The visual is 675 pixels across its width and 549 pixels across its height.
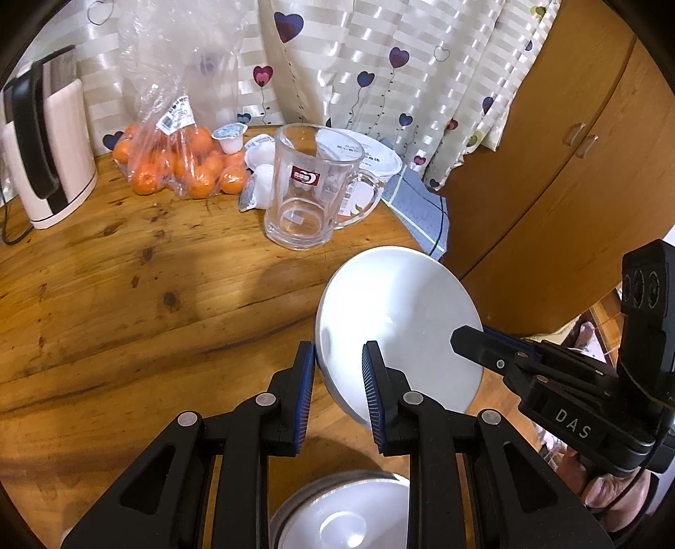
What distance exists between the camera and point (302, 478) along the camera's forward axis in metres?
0.161

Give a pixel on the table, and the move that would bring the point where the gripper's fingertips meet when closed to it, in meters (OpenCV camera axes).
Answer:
(127, 304), offset (-0.198, -0.014, 0.057)

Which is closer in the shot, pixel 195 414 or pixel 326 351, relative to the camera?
pixel 195 414

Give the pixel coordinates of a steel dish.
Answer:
[338,515]

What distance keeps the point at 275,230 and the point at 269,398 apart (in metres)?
0.216

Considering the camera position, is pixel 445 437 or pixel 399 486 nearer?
pixel 445 437

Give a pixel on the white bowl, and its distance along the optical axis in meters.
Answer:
(397, 334), 0.170 meters

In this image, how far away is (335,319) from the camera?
5.67 inches

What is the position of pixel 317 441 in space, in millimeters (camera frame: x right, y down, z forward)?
(-15, 129, 181)

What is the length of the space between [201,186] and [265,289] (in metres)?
0.154

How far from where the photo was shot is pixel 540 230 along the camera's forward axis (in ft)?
2.119

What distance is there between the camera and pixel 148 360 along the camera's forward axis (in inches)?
6.74

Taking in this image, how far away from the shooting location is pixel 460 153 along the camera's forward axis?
0.699 m

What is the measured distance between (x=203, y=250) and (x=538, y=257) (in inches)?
36.90

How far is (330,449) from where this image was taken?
7.09 inches

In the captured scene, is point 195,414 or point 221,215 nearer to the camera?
point 195,414

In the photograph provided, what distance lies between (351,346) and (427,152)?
82.9cm

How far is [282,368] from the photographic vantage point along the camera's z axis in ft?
0.684

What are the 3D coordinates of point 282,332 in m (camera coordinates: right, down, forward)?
(-0.048, 0.044, 0.227)

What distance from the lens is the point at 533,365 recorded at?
0.100m
